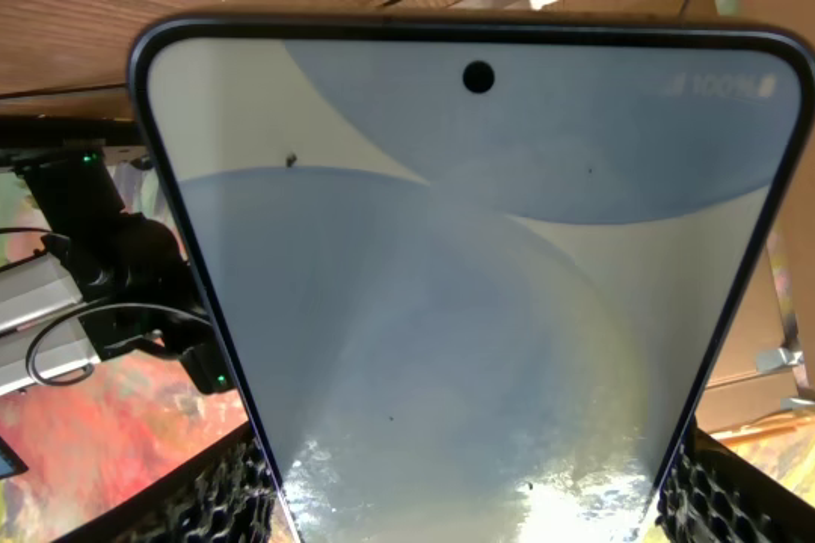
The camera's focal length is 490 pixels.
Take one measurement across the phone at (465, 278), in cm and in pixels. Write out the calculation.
True size: about 7.8 cm
Edges: (198, 278), (747, 278)
Size in the image = 747 - 198 = 549 px
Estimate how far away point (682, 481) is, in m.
0.087
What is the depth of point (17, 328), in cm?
45.8
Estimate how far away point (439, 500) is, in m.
0.098
